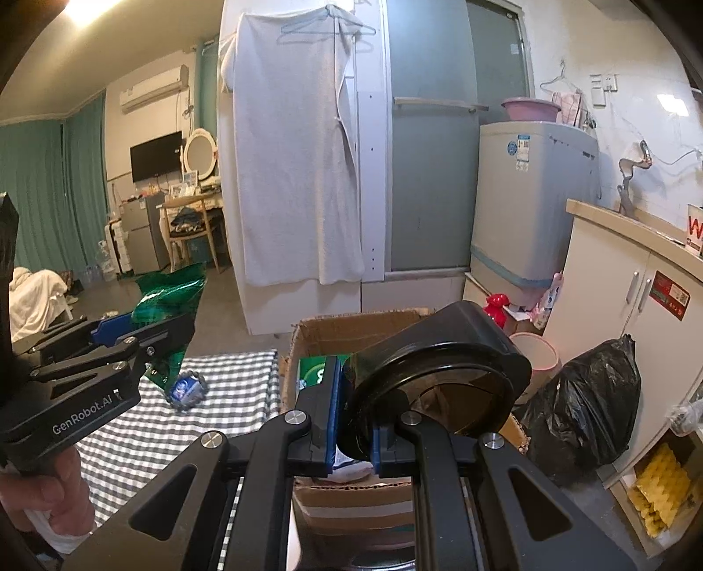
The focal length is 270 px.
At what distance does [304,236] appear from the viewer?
1.172m

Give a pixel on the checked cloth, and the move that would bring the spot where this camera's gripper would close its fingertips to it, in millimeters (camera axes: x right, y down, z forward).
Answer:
[228,395], offset (-201, 128, 260)

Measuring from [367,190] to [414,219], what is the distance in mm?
283

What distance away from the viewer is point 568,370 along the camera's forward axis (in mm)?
641

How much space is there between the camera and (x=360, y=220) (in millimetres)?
1219

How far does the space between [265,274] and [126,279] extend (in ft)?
7.811

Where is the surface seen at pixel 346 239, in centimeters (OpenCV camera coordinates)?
(-2.1, -25.0, 119.4)

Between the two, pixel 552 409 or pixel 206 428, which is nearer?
pixel 206 428

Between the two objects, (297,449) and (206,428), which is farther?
(206,428)

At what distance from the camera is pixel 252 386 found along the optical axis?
1.336ft

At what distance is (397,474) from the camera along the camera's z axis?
0.066 m

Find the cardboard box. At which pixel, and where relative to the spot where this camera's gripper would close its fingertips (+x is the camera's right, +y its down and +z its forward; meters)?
(352, 330), offset (0.000, 0.018, 0.294)

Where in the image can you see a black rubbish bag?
(585,404)

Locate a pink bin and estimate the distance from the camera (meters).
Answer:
(536, 352), 0.905 meters

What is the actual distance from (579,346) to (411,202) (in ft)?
3.230

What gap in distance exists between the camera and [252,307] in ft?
4.348

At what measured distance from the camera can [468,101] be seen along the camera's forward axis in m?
1.013

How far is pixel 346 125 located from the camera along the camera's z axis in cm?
95.4

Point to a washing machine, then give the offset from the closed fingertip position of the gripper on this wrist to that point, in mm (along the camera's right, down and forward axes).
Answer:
[527,198], offset (664, -401, 688)

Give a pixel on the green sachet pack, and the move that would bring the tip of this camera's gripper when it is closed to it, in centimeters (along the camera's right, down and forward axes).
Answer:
(171, 294), offset (-11.0, -3.7, 0.9)

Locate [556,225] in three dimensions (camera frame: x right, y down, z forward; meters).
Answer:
(0.791, -0.269, 0.804)

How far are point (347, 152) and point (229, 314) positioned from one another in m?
1.200

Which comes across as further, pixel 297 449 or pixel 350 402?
pixel 350 402
